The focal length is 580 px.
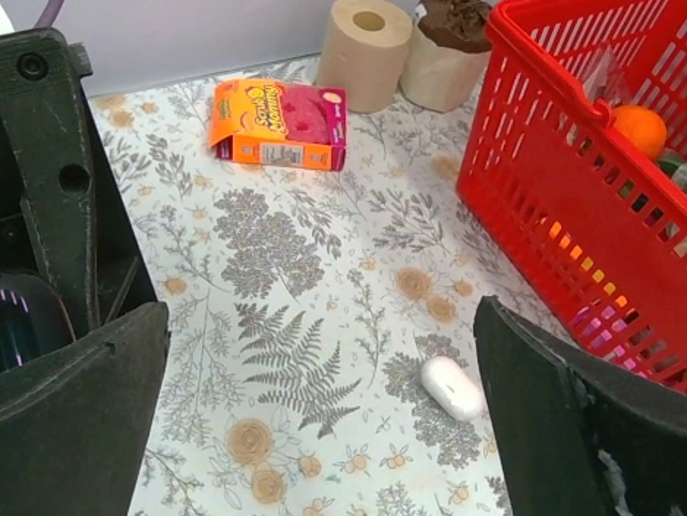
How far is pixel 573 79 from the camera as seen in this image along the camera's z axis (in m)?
0.463

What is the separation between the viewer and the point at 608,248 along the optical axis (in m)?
0.514

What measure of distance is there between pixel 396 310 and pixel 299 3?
0.462 m

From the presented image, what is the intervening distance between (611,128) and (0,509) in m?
0.473

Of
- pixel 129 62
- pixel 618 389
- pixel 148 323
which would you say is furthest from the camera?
pixel 129 62

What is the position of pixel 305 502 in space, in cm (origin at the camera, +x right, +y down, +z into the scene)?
(-3.2, 20.5, 48.9)

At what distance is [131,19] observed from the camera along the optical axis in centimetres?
69.5

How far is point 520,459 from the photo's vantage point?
11.8 cm

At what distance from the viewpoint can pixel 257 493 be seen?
48.6cm

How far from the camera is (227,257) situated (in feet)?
1.993

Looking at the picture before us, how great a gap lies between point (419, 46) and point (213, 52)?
0.289m

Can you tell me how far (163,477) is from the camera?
0.481 meters

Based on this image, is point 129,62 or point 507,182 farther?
point 129,62

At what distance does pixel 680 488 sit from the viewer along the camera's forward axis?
6.5 cm

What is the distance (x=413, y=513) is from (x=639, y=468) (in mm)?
466

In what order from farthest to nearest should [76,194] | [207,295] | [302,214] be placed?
[302,214], [207,295], [76,194]

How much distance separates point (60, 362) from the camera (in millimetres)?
99

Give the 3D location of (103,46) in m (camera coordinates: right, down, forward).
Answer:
(-0.304, -0.268, 0.707)

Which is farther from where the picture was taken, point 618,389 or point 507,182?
point 507,182

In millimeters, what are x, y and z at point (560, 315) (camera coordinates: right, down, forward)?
(229, 61, 616)

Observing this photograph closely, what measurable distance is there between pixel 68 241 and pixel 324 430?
41.0 centimetres

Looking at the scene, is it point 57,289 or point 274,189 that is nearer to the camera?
point 57,289

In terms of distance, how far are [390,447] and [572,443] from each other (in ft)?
1.492
